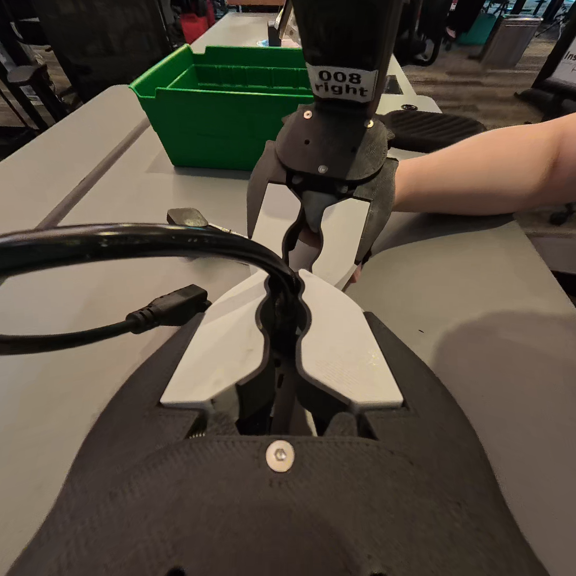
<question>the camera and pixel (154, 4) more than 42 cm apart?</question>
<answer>Yes.</answer>
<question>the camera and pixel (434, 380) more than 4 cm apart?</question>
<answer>Yes.</answer>
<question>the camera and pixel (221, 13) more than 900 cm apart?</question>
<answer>No.</answer>
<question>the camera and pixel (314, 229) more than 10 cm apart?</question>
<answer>Yes.</answer>
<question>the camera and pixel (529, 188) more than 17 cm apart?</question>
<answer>Yes.</answer>
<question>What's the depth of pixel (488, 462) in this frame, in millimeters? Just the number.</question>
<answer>52</answer>
